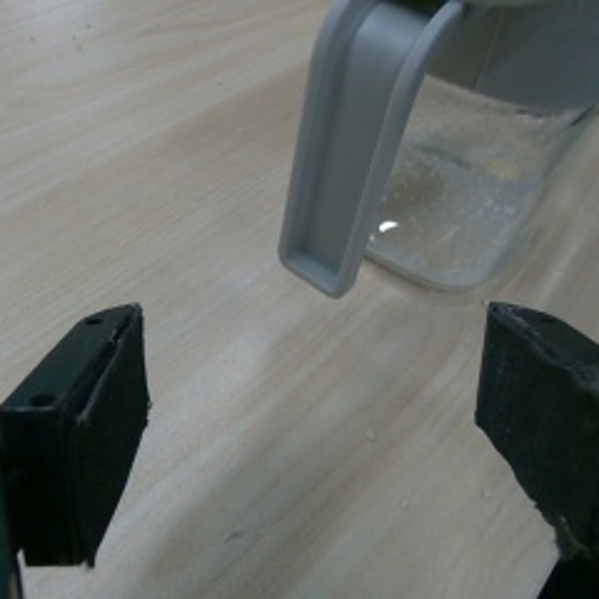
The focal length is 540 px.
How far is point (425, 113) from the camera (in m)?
0.14
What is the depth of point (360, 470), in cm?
14.0
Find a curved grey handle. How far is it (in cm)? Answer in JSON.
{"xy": [375, 43], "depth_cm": 10.6}
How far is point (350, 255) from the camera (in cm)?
13.4
